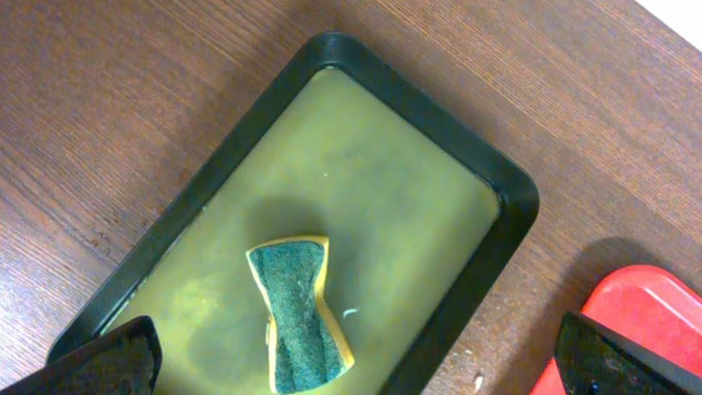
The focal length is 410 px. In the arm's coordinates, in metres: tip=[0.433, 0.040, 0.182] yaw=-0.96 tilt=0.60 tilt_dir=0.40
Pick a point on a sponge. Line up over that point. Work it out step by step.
Sponge: at (299, 312)
Going straight down, the gripper lands at: (323, 281)
Gap right in the picture ≈ -0.015 m
Gap up in the picture ≈ -0.018 m
Picture right, in the arm's axes = (cos(yaw), sin(yaw)) = (cos(-0.96), sin(-0.96)) = (0.574, -0.819)
Picture up, in the arm's axes = (-sin(yaw), cos(yaw)) = (0.819, 0.574)
Move = gap right × picture right + gap up × picture up = -0.015 × (0.574, -0.819) + (-0.018) × (0.819, 0.574) = (-0.023, 0.002) m
Goal = tip + move = (0.433, 0.040) + (-0.023, 0.002) = (0.410, 0.042) m
Distance to move = √((-0.023)² + 0.002²) = 0.023 m
Lined up before the move (within 0.02 m)? 0.023 ≥ 0.02, so no
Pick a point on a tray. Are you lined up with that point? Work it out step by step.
Tray: at (397, 170)
Going straight down, the gripper lands at: (323, 281)
Gap right in the picture ≈ 0.054 m
Gap up in the picture ≈ 0.079 m
Picture right, in the arm's axes = (cos(yaw), sin(yaw)) = (cos(-0.96), sin(-0.96)) = (0.574, -0.819)
Picture up, in the arm's axes = (-sin(yaw), cos(yaw)) = (0.819, 0.574)
Move = gap right × picture right + gap up × picture up = 0.054 × (0.574, -0.819) + 0.079 × (0.819, 0.574) = (0.096, 0.001) m
Goal = tip + move = (0.433, 0.040) + (0.096, 0.001) = (0.529, 0.041) m
Distance to move = √(0.096² + 0.001²) = 0.096 m
Lined up (within 0.02 m)? 0.096 ≥ 0.02, so no
